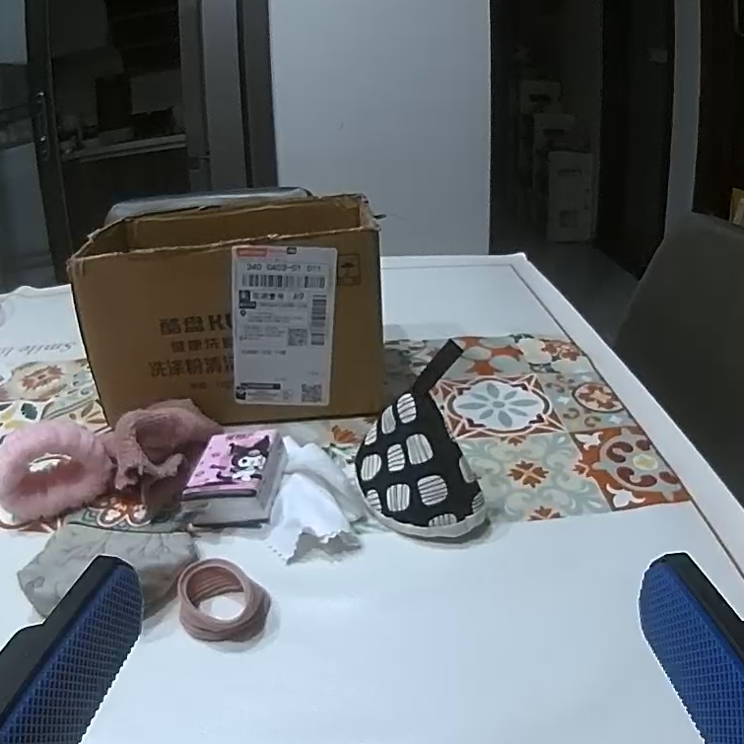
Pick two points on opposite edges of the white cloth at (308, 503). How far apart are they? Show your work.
True size ≈ 5.8 cm
Endpoints: (275, 497), (365, 514)
Size in the image = √((365 − 275)² + (514 − 497)²) = 92 px
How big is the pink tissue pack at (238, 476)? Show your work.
True size ≈ 5.8 cm
Endpoints: (189, 476), (279, 476)
Size in the image = 279 − 189 = 90 px
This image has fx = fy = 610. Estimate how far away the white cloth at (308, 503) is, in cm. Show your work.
Distance = focal length × true size / size in the image = 610 × 5.8 / 92 = 38.5 cm
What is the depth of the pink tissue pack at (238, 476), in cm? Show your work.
Distance = focal length × true size / size in the image = 610 × 5.8 / 90 = 39.3 cm
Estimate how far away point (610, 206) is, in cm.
340.4
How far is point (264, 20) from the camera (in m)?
1.387
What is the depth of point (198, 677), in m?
0.265
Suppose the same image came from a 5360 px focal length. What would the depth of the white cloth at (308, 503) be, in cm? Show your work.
Distance = focal length × true size / size in the image = 5360 × 5.8 / 92 = 337.9 cm
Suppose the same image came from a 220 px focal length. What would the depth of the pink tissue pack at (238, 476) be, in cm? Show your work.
Distance = focal length × true size / size in the image = 220 × 5.8 / 90 = 14.2 cm
